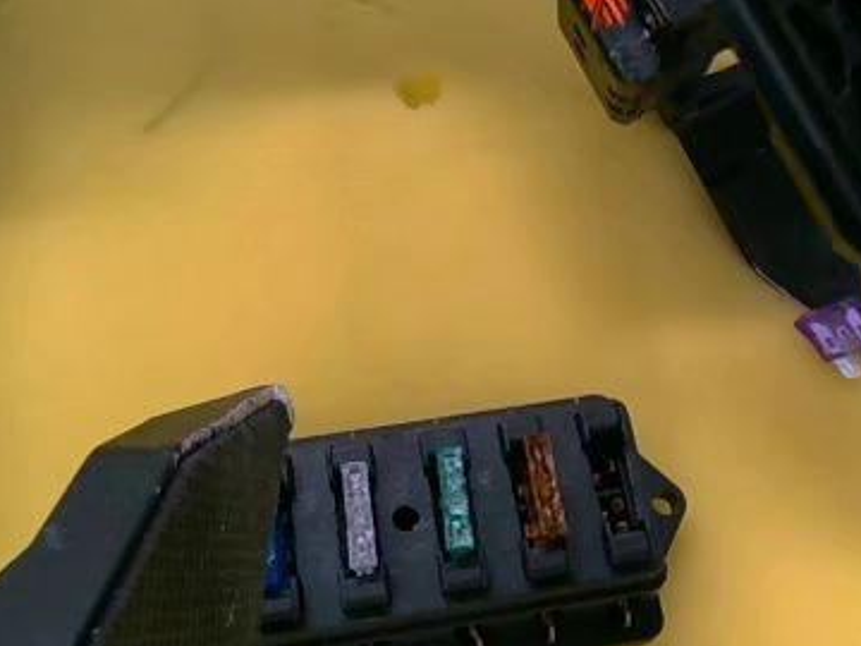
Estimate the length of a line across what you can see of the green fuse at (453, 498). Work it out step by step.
Actual span ≈ 2.0 cm
Endpoints: (448, 447), (461, 561)
Apparent span = √((461 - 448)² + (561 - 447)²) = 115 px
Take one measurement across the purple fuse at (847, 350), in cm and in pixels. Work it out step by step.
Actual span ≈ 1.7 cm
Endpoints: (826, 308), (859, 374)
Apparent span = √((859 - 826)² + (374 - 308)²) = 74 px
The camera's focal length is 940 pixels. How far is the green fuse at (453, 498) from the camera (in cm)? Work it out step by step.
Distance = focal length × actual span / apparent span = 940 × 2.0 / 115 = 16.3 cm
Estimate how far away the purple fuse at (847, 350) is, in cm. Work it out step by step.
Distance = focal length × actual span / apparent span = 940 × 1.7 / 74 = 21.6 cm
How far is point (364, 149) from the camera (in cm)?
23.1
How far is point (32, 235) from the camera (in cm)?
21.3
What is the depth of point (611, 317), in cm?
21.6
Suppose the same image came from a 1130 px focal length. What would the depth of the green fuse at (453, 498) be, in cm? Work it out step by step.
Distance = focal length × actual span / apparent span = 1130 × 2.0 / 115 = 19.7 cm
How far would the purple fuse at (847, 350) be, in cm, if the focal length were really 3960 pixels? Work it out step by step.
Distance = focal length × actual span / apparent span = 3960 × 1.7 / 74 = 91.0 cm
